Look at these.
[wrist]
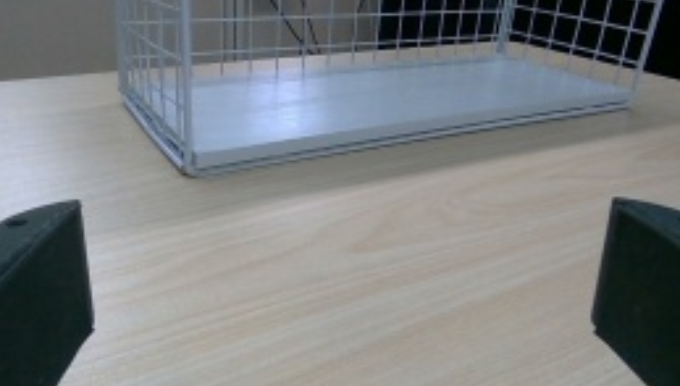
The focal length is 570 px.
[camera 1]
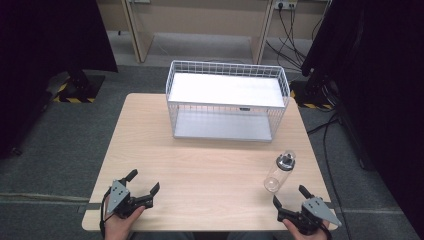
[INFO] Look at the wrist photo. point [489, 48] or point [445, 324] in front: Point [445, 324]
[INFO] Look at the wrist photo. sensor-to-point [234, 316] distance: 0.208 metres
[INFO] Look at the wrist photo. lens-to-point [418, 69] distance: 0.575 metres
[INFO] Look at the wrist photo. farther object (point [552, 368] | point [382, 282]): Point [382, 282]
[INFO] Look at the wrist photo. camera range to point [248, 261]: 0.242 metres
